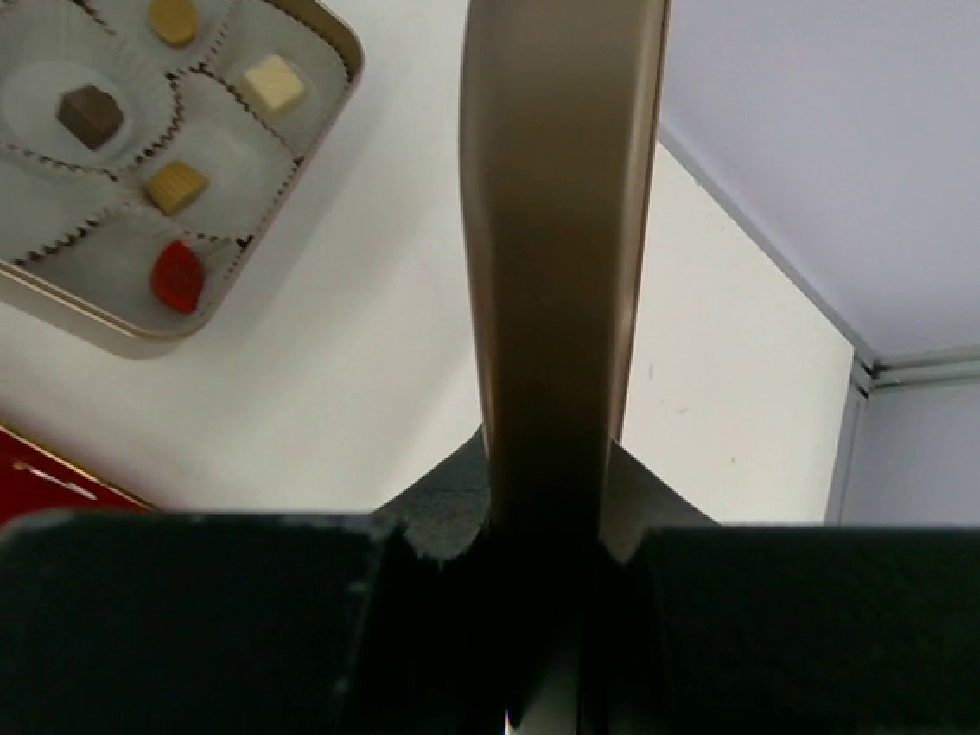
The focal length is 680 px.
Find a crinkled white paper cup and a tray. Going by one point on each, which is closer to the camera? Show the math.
Crinkled white paper cup: at (56, 51), depth ~ 28.8 cm
Tray: at (40, 284), depth ~ 24.1 cm
Depths: 24.1 < 28.8
Closer to the camera: tray
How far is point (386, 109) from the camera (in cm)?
40.8
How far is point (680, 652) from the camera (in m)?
0.032
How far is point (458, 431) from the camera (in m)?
0.401
